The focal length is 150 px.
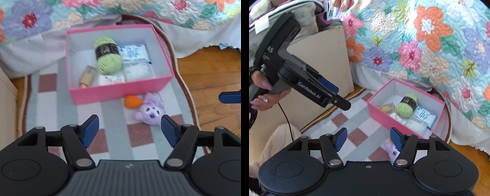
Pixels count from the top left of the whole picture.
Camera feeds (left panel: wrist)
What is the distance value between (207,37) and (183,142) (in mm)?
579

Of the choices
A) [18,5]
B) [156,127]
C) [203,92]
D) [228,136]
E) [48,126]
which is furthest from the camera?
[203,92]

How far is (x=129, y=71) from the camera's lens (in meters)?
0.503

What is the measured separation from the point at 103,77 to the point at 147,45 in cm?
21.5

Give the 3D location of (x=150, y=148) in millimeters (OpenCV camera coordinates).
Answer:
(86, 150, 428)

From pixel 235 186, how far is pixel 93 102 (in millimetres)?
442

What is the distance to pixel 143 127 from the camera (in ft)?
1.493

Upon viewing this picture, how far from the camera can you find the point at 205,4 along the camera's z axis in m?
0.350

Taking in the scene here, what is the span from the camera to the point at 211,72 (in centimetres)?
60.0

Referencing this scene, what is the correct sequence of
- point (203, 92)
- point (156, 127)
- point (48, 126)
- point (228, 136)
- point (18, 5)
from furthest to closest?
point (203, 92) > point (156, 127) > point (48, 126) > point (18, 5) > point (228, 136)

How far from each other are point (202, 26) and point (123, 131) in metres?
0.438

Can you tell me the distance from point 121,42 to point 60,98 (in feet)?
0.952

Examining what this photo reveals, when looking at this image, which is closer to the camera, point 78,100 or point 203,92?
point 78,100

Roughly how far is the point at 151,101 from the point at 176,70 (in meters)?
0.201

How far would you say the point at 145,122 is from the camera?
444 millimetres

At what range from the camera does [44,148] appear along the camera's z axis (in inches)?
2.75

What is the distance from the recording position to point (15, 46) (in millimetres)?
377

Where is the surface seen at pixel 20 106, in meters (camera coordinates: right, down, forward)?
(-0.327, 0.034, 0.428)

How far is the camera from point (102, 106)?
18.40 inches

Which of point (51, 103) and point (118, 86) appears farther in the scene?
point (51, 103)

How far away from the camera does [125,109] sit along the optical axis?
1.548 ft

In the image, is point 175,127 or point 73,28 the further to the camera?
point 73,28

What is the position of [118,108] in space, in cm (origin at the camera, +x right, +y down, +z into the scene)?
(-0.5, 3.1, 47.1)
